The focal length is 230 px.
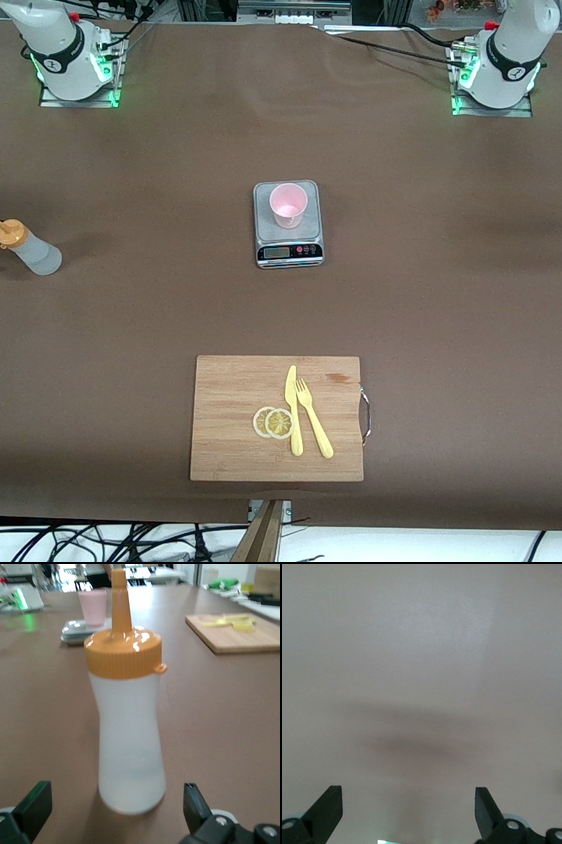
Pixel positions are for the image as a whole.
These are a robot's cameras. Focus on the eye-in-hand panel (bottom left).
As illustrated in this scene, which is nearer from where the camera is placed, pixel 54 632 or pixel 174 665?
pixel 174 665

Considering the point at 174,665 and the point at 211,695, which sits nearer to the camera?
the point at 211,695

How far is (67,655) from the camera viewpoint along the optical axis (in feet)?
1.835

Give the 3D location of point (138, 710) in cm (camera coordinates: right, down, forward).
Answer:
(-0.2, 0.5, 16.0)

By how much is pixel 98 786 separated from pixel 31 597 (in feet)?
3.607

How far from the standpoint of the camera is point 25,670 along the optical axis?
1.605 feet

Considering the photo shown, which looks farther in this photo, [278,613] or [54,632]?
[278,613]

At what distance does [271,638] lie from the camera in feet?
1.930

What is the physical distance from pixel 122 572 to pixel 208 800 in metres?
0.211

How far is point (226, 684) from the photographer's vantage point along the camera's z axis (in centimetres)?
42.3

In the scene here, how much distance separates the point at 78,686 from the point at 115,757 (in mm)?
267

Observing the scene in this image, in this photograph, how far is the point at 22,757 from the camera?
0.899ft

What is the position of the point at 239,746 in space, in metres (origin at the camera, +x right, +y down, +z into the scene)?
(0.125, 0.053, 0.285)

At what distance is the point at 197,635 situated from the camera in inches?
26.43

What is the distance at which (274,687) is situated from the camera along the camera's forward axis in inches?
16.11

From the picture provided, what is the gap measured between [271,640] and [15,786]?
2.051 ft

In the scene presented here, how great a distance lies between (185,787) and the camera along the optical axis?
14.1 cm

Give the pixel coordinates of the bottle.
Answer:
(127, 722)
